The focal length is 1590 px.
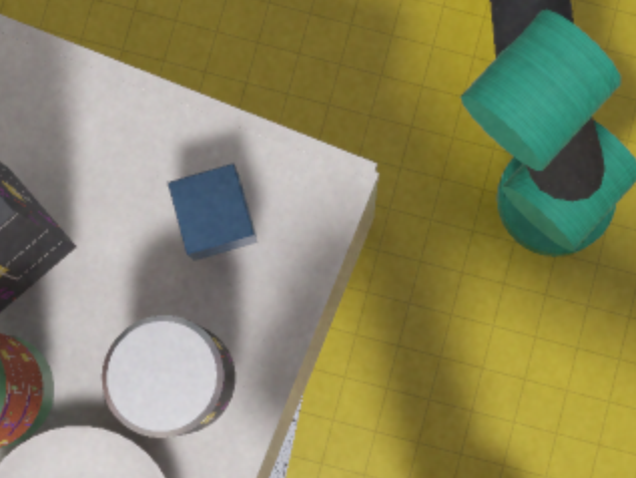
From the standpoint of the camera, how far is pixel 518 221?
133.4cm

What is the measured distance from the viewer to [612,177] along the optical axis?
1222 millimetres

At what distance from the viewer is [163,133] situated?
3.633ft

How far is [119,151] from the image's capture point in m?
1.107

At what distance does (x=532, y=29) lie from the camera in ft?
3.539

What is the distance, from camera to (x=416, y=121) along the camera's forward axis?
54.34 inches
